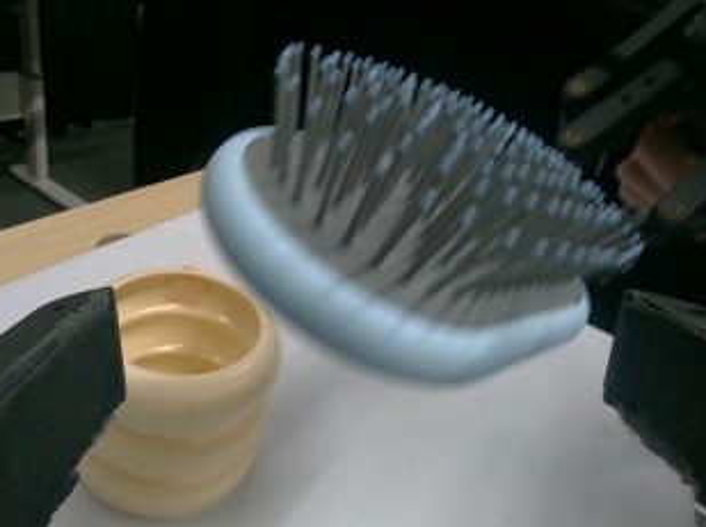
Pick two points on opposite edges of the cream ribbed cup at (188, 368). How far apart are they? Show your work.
Actual size ≈ 12.7 cm
Endpoints: (160, 517), (206, 275)
Size in pixels = √((206 - 160)² + (517 - 275)²) = 246 px
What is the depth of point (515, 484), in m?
0.34
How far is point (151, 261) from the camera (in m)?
0.44
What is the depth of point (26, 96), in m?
1.56
